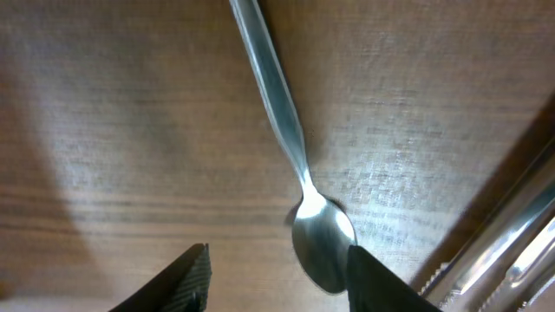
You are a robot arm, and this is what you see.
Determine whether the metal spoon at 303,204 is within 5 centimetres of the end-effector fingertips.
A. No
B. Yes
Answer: B. Yes
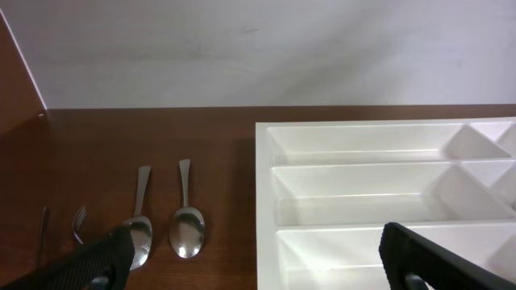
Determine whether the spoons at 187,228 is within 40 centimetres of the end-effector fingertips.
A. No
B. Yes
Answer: B. Yes
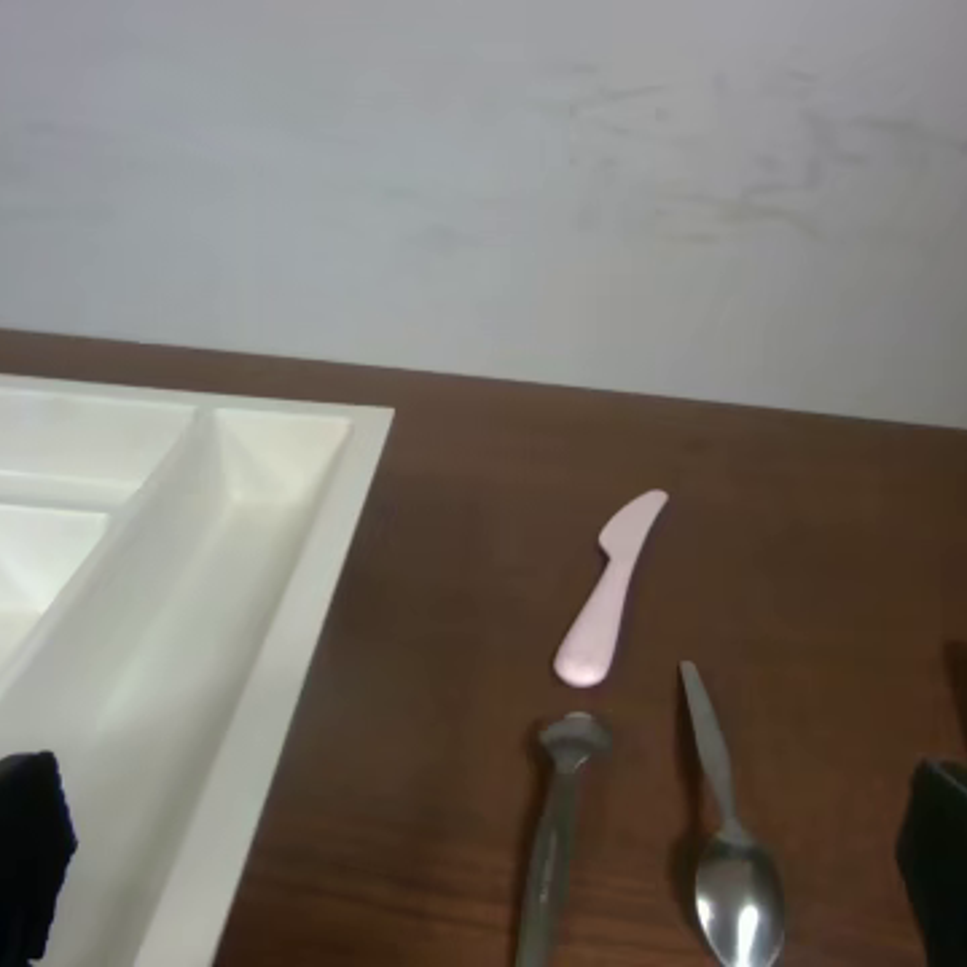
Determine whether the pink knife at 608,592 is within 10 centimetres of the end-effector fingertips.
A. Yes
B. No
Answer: B. No
